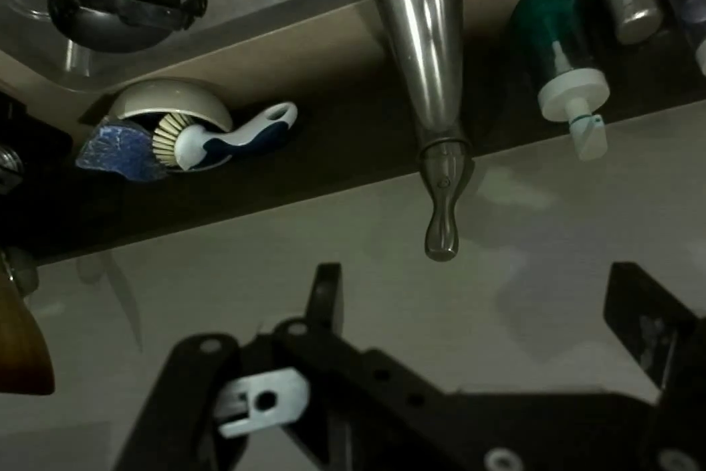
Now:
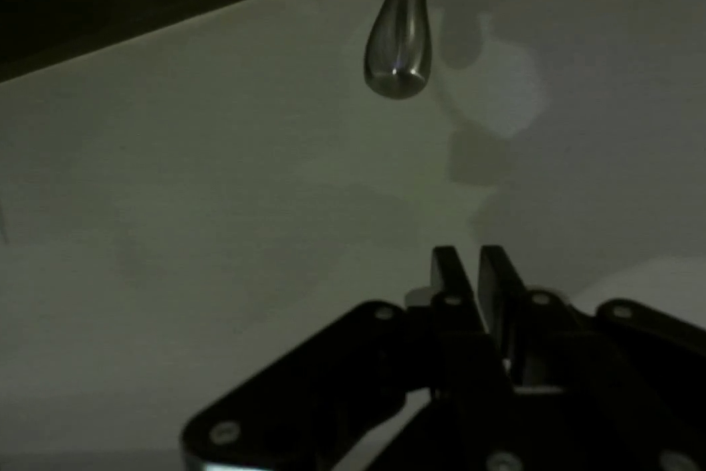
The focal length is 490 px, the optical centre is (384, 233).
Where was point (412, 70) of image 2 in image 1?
[449, 249]
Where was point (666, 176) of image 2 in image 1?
[597, 307]
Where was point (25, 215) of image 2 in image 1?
[159, 329]
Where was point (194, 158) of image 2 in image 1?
[289, 291]
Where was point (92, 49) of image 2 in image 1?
[224, 219]
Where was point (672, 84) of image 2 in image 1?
[595, 252]
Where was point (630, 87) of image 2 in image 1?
[570, 253]
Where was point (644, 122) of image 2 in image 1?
[581, 274]
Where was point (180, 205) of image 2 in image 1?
[276, 323]
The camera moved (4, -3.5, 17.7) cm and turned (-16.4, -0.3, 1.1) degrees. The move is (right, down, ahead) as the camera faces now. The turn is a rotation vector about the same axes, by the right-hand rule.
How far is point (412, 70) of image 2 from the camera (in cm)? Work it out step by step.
In image 1: (449, 249)
Lens distortion: small
Without the rotation = (449, 249) rotated by (16.4, 0.3, -1.1) degrees = (453, 105)
Shift in x = 453 − 412 = 41 px
Pixels from centre = 453 − 384 = 69 px
Depth = (focal length × move right − pixels from centre × move ahead) ÷ shift = (490 × 4 − 69 × 17.7) ÷ 41 = (1960 − 1221.3) ÷ 41 = 738.7 ÷ 41 = 18.0 cm
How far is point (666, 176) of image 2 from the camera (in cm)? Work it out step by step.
In image 1: (597, 307)
Lens distortion: small
Without the rotation = (597, 307) rotated by (16.4, 0.3, -1.1) degrees = (600, 162)
Shift in x = 600 − 666 = -66 px
Pixels from centre = 600 − 384 = 216 px
Depth = (focal length × move right − pixels from centre × move ahead) ÷ shift = (490 × 4 − 216 × 17.7) ÷ (-66) = (1960 − 3823.2) ÷ (-66) = -1863.2 ÷ (-66) = 28.2 cm
